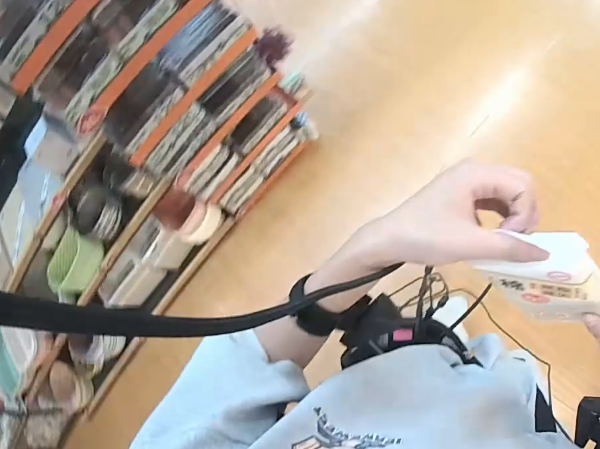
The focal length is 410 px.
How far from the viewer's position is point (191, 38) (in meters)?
1.011

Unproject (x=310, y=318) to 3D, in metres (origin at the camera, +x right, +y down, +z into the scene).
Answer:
(0.007, 0.084, 0.361)

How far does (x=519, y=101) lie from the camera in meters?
1.416

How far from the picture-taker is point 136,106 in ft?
3.393

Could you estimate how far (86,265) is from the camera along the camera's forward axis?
1475 mm

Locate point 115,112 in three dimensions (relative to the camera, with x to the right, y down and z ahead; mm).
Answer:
(-516, -271, 998)

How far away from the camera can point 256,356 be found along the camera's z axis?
380 mm

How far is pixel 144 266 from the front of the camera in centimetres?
163.1

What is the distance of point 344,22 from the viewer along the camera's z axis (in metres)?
1.806

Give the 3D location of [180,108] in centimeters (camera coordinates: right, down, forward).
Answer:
(-35.8, -31.4, 110.8)

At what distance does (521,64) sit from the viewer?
1.404 metres

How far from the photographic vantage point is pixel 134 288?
1662mm
